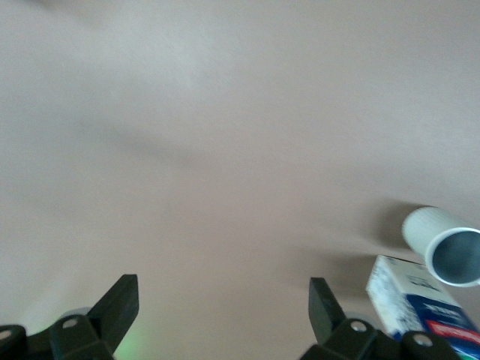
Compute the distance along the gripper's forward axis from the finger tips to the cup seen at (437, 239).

208 millimetres in the pointing direction.

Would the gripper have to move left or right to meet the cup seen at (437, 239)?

For the cup seen at (437, 239), it's right.

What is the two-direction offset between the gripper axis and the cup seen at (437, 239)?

The gripper should go 263 millimetres right and 29 millimetres down.

